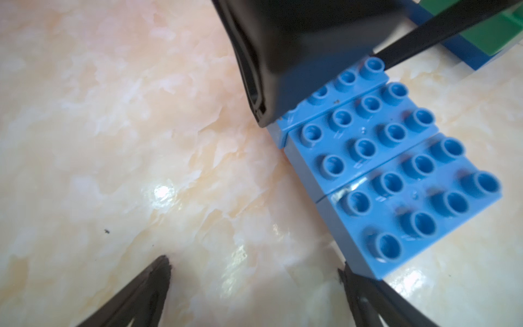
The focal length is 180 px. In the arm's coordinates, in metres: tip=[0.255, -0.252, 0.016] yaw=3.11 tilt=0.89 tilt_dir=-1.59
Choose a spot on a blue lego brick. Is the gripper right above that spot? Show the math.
Blue lego brick: at (387, 215)
Going straight down, the gripper lands at: (258, 262)
Error right in the picture ≈ 0.047 m
Error up in the picture ≈ 0.018 m
Picture right, in the arm's axes = (cos(yaw), sin(yaw)) = (cos(3.11), sin(3.11)) = (-1.000, 0.032)
Picture up, in the arm's axes = (-sin(yaw), cos(yaw)) = (-0.032, -1.000)
Move = error right × picture right + error up × picture up = 0.047 × (-1.000, 0.032) + 0.018 × (-0.032, -1.000) = (-0.048, -0.016) m
Target = tip + move = (0.255, -0.252) + (-0.048, -0.016) = (0.207, -0.268) m
Distance to move = √((-0.048)² + (-0.016)²) = 0.051 m
Lined up (within 0.02 m)? 0.051 ≥ 0.02, so no
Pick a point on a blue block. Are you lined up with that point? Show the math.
Blue block: at (362, 133)
Going straight down, the gripper lands at: (258, 262)
Error right in the picture ≈ 0.046 m
Error up in the picture ≈ 0.049 m
Picture right, in the arm's axes = (cos(yaw), sin(yaw)) = (cos(3.11), sin(3.11)) = (-1.000, 0.032)
Picture up, in the arm's axes = (-sin(yaw), cos(yaw)) = (-0.032, -1.000)
Move = error right × picture right + error up × picture up = 0.046 × (-1.000, 0.032) + 0.049 × (-0.032, -1.000) = (-0.048, -0.048) m
Target = tip + move = (0.255, -0.252) + (-0.048, -0.048) = (0.207, -0.300) m
Distance to move = √((-0.048)² + (-0.048)²) = 0.068 m
Lined up (within 0.02 m)? 0.068 ≥ 0.02, so no
